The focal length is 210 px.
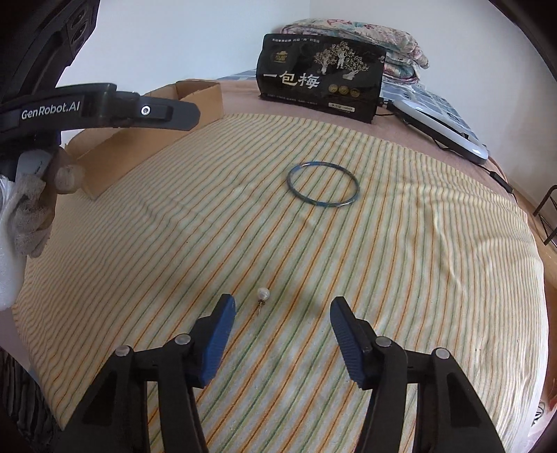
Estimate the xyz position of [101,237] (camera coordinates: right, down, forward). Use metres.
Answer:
(-0.182, -0.005, 0.161)

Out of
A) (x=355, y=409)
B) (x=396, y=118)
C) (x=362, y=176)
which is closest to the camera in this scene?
(x=355, y=409)

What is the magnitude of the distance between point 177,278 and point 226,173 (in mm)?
117

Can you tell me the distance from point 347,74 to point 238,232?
0.329 metres

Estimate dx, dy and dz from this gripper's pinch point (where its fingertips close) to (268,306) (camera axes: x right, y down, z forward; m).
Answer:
(-0.008, 0.003, 0.001)

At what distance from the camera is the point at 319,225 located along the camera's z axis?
0.543ft

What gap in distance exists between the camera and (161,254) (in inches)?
5.93

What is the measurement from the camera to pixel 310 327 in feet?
0.400

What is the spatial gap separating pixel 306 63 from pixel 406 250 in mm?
358

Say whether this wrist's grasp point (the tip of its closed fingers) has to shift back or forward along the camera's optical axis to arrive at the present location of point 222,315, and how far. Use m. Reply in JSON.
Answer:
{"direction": "back", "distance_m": 0.037}

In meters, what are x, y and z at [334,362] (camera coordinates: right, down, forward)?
(0.031, 0.070, 0.109)

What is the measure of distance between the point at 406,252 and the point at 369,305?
57 millimetres

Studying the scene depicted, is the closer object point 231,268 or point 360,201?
point 231,268

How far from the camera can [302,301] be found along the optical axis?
0.132m

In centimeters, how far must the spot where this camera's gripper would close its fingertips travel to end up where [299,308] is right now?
1.2

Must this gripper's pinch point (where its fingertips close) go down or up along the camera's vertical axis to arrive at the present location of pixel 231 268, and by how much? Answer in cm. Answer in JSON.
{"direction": "up", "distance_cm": 1.9}

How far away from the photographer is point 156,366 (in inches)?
2.38

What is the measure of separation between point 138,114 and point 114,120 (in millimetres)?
13

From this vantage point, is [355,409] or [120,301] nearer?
[355,409]

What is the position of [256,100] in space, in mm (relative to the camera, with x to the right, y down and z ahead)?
(-48, -287, 363)

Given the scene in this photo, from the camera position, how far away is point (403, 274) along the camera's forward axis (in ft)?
0.459

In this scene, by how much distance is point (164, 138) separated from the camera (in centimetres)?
24.3

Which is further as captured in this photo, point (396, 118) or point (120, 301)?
point (396, 118)

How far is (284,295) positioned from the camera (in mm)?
134

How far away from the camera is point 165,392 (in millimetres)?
46

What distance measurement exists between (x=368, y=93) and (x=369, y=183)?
20.6cm

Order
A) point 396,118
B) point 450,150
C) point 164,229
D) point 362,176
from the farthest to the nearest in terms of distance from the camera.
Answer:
point 396,118
point 450,150
point 362,176
point 164,229
